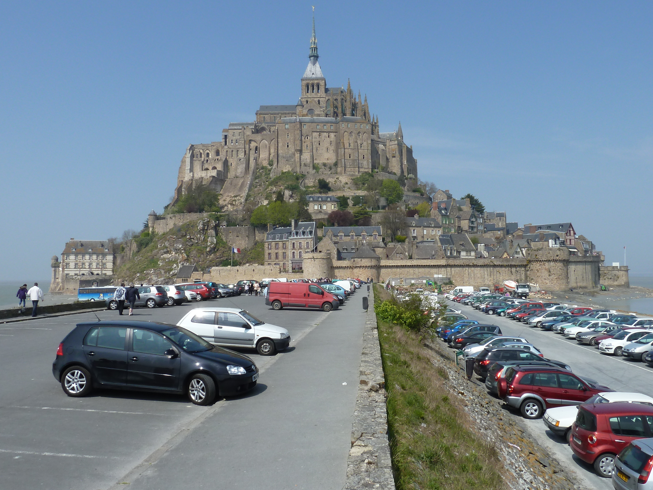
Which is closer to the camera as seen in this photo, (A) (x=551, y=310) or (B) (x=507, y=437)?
(B) (x=507, y=437)

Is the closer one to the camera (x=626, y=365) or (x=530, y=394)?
(x=530, y=394)

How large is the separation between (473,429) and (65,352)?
25.2ft

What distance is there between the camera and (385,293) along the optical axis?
132 feet

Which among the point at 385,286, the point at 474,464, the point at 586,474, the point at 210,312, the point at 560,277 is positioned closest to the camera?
the point at 474,464

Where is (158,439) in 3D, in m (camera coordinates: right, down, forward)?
(-2.17, 2.50, 7.49)

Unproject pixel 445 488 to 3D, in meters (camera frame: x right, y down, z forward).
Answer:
(1.46, 2.96, 7.03)

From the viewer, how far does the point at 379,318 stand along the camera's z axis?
2378 cm

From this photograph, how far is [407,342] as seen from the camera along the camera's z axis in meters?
19.3

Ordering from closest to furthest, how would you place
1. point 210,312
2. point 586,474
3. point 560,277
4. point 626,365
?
point 586,474 → point 210,312 → point 626,365 → point 560,277

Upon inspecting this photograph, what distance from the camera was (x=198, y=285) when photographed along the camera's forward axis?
3511 centimetres

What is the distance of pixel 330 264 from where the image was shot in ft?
232

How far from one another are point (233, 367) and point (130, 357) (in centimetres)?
164

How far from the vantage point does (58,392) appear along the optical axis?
9755 mm

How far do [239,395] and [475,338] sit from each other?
17.6m

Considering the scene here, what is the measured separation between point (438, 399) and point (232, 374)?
186 inches

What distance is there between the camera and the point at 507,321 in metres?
39.2

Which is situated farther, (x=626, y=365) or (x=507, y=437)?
(x=626, y=365)

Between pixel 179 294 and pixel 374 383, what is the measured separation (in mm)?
21856

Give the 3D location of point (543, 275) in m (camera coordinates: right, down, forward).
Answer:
(28.99, 4.12, 76.07)

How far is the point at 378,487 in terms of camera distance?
528cm

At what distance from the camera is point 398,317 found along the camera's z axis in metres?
22.9

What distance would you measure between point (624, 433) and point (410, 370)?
4704mm
